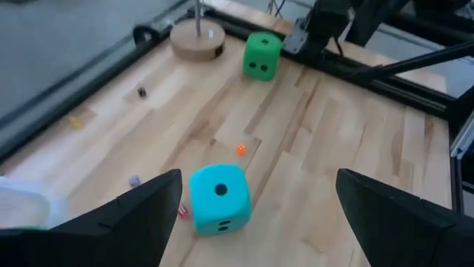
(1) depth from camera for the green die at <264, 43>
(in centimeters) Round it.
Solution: About 55 cm.
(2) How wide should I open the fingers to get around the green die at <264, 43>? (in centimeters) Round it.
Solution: About 8 cm.
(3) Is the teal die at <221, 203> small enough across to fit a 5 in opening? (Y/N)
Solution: Y.
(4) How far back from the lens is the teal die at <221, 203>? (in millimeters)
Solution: About 315 mm.
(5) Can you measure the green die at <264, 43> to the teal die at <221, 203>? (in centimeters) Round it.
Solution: About 39 cm.
